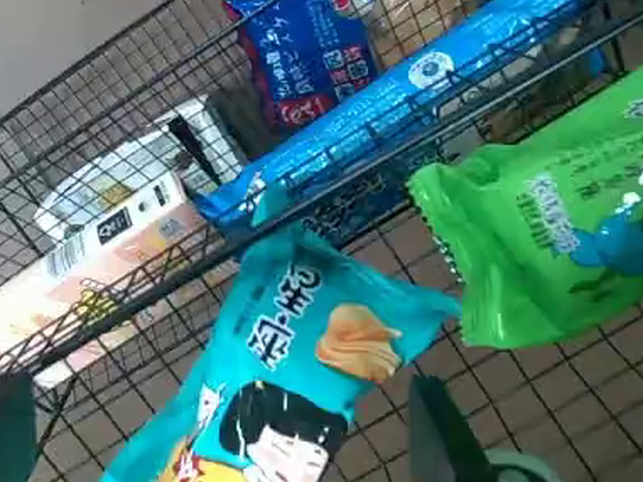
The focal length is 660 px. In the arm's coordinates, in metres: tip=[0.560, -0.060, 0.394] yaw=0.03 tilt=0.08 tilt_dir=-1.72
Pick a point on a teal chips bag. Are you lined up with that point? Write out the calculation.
Teal chips bag: at (260, 396)
Spot straight below the gripper: (226, 383)
Gap right in the image ≈ 0.008 m
Gap up in the image ≈ -0.001 m
Image right, in the arm's axes = (cos(yaw), sin(yaw)) = (cos(0.03), sin(0.03)) = (1.000, 0.030)
Image up, in the arm's axes = (-sin(yaw), cos(yaw)) = (-0.030, 1.000)
Move = gap right * image right + gap up * image up = 0.008 * (1.000, 0.030) + (-0.001) * (-0.030, 1.000) = (0.008, -0.001) m
New position = tip + move = (0.560, -0.060) + (0.008, -0.001) = (0.568, -0.061) m
Distance to move = sqrt(0.008^2 + (-0.001)^2) = 0.008 m
Lined up (within 0.02 m)? 0.008 < 0.02, so yes
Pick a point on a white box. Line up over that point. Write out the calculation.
White box: at (115, 213)
Spot straight below the gripper: (226, 383)
Gap right in the image ≈ -0.074 m
Gap up in the image ≈ -0.015 m, after correcting for the viewing angle (in raw pixels, the point is above the landing spot)
Image right, in the arm's axes = (cos(yaw), sin(yaw)) = (cos(0.03), sin(0.03)) = (1.000, 0.030)
Image up, in the arm's axes = (-sin(yaw), cos(yaw)) = (-0.030, 1.000)
Move = gap right * image right + gap up * image up = -0.074 * (1.000, 0.030) + (-0.015) * (-0.030, 1.000) = (-0.074, -0.017) m
New position = tip + move = (0.560, -0.060) + (-0.074, -0.017) = (0.486, -0.077) m
Distance to move = sqrt((-0.074)^2 + (-0.017)^2) = 0.076 m
Lined up to begin with (within 0.02 m)? 0.076 >= 0.02, so no
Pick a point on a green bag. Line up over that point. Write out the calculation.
Green bag: at (630, 187)
Spot straight below the gripper: (226, 383)
Gap right in the image ≈ 0.088 m
Gap up in the image ≈ 0.048 m
Image right, in the arm's axes = (cos(yaw), sin(yaw)) = (cos(0.03), sin(0.03)) = (1.000, 0.030)
Image up, in the arm's axes = (-sin(yaw), cos(yaw)) = (-0.030, 1.000)
Move = gap right * image right + gap up * image up = 0.088 * (1.000, 0.030) + 0.048 * (-0.030, 1.000) = (0.087, 0.051) m
New position = tip + move = (0.560, -0.060) + (0.087, 0.051) = (0.647, -0.009) m
Distance to move = sqrt(0.087^2 + 0.051^2) = 0.101 m
Lined up to begin with (within 0.02 m)? 0.101 >= 0.02, so no
